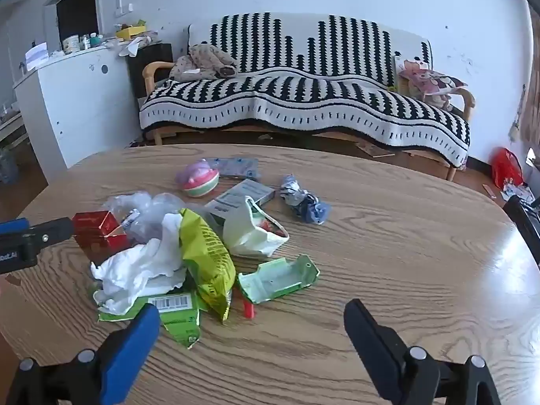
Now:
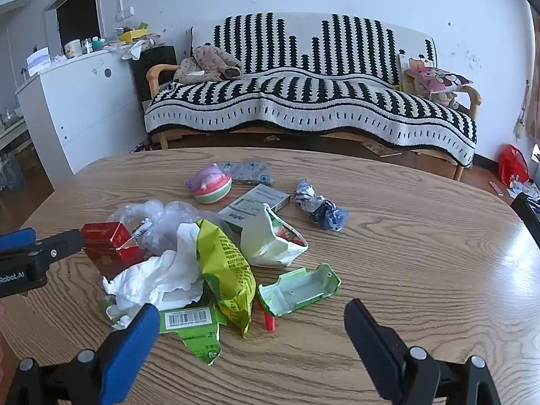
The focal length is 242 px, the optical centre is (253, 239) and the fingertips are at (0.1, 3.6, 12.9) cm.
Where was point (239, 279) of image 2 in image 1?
[217, 264]
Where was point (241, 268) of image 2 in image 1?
[220, 255]
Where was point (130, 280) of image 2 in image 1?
[116, 265]
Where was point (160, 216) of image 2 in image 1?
[147, 207]
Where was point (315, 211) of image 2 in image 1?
[298, 205]
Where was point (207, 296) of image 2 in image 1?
[189, 284]
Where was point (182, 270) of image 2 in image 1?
[166, 258]
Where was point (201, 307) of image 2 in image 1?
[183, 294]
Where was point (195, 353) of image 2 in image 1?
[175, 338]
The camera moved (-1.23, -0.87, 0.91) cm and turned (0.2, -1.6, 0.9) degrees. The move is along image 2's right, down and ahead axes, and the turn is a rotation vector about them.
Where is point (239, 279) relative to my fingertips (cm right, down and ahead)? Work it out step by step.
Same point in image 1: (217, 264)
Lens distortion: small
With the camera's turn undone = (217, 264) rotated by (-0.2, 1.6, -0.9) degrees = (224, 265)
Shift in x = 224 − 239 = -15 px
Pixels from centre = 224 − 253 = -29 px
Depth = (focal length × move right − pixels from centre × move ahead) ÷ shift = (242 × (-1.23) − (-29) × 0.91) ÷ (-15) = (-297.66 − (-26.39)) ÷ (-15) = -271.27 ÷ (-15) = 18.1 cm
Right of the camera = (x − centre x) × depth ÷ focal length = (239 − 253) × 18.1 ÷ 242 = -1.0 cm
Down from the camera = (y − centre y) × depth ÷ focal length = (279 − 239) × 18.1 ÷ 242 = 3.0 cm
From the fingertips = (right, down, depth) − fingertips = (-1.0, 3.0, 18.1) − (0.1, 3.6, 12.9) = (-1.1, -0.6, 5.2) cm
Between the fingers? no
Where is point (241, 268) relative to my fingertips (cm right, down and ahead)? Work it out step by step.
Same point in image 1: (220, 255)
Lens distortion: small
With the camera's turn undone = (220, 255) rotated by (-0.2, 1.6, -0.9) degrees = (227, 256)
Shift in x = 227 − 241 = -14 px
Pixels from centre = 227 − 253 = -26 px
Depth = (focal length × move right − pixels from centre × move ahead) ÷ shift = (242 × (-1.23) − (-26) × 0.91) ÷ (-14) = (-297.66 − (-23.66)) ÷ (-14) = -274 ÷ (-14) = 19.6 cm
Right of the camera = (x − centre x) × depth ÷ focal length = (241 − 253) × 19.6 ÷ 242 = -1.0 cm
Down from the camera = (y − centre y) × depth ÷ focal length = (268 − 239) × 19.6 ÷ 242 = 2.3 cm
From the fingertips = (right, down, depth) − fingertips = (-1.0, 2.3, 19.6) − (0.1, 3.6, 12.9) = (-1.1, -1.3, 6.7) cm
Between the fingers? no
